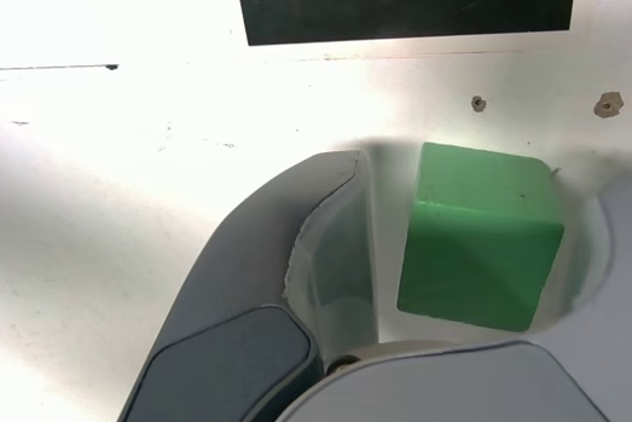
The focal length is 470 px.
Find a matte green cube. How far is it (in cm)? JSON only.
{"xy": [487, 227], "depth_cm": 12.0}
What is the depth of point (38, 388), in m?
0.277
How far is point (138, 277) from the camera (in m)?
0.215
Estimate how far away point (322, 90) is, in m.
0.155
